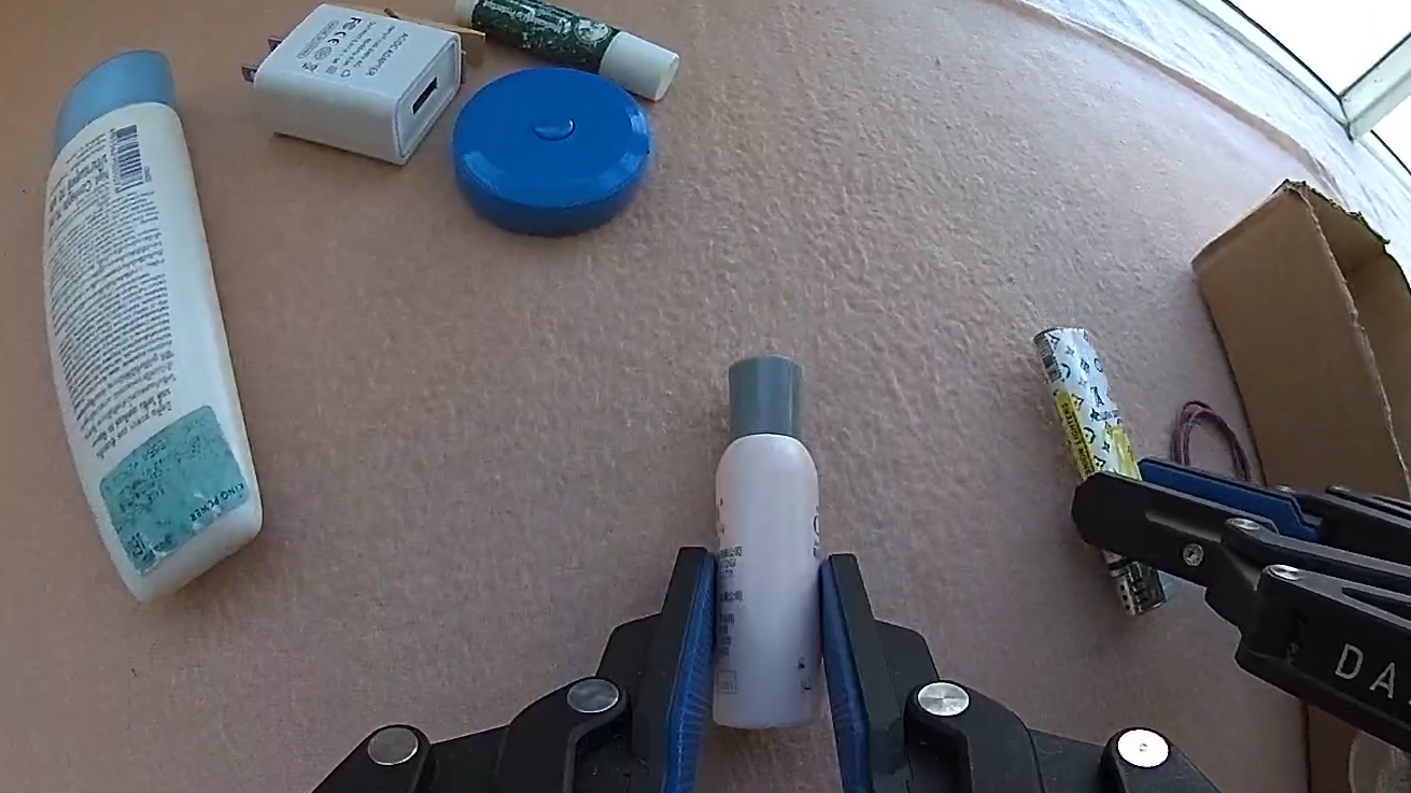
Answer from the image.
Reading the scene right to left like a line of text, which comes first, the small pink bottle seen at [769, 479] or the lighter? Format: JSON
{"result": "the lighter"}
In a per-half count of items, which half's total, left or right, does the white charger add to? Format: JSON
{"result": "left"}
Starting above the lighter, does the gripper need to move right in the image to reach the small pink bottle seen at [769, 479]? Format: JSON
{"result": "no"}
Gust hitting the white charger on its centre-facing side: would it move right or left in the photo? Format: JSON
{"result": "left"}
